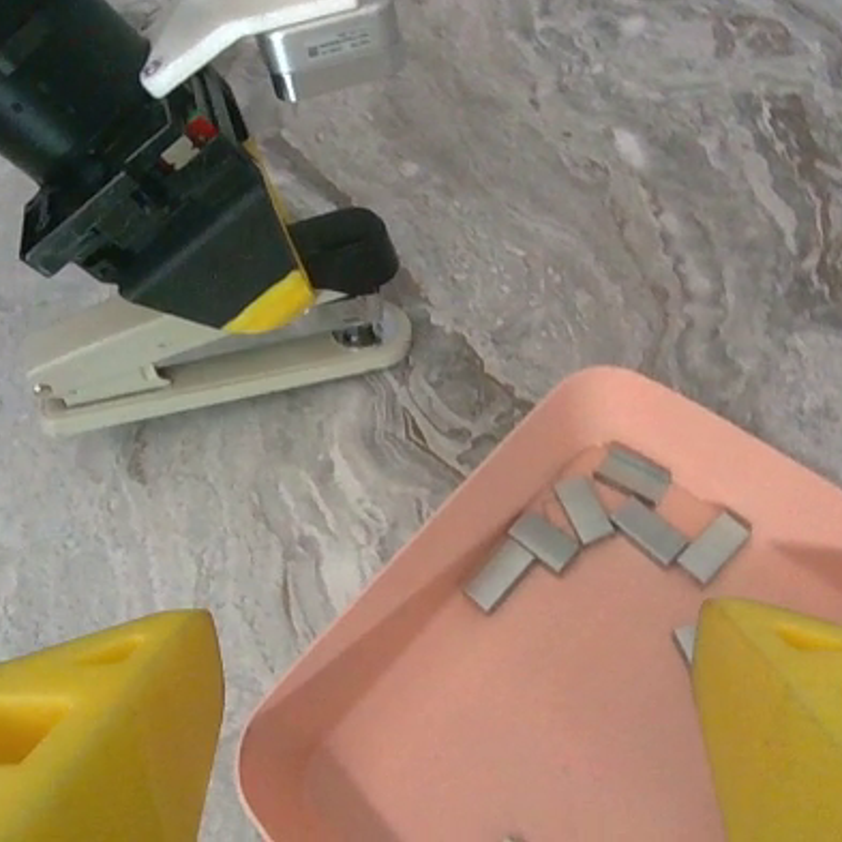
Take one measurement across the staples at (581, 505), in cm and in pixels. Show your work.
Actual size: about 2.5 cm
Edges: (568, 477), (598, 539)
Size in the image = sqrt((598 - 568)^2 + (539 - 477)^2) = 69 px
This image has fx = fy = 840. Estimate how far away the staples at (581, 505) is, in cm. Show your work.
Depth = focal length * actual size / size in the image = 840 * 2.5 / 69 = 30.4 cm
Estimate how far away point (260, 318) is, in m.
0.300
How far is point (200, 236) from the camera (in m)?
0.265
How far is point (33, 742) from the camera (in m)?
0.072
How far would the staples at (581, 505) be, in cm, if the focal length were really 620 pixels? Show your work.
Depth = focal length * actual size / size in the image = 620 * 2.5 / 69 = 22.5 cm
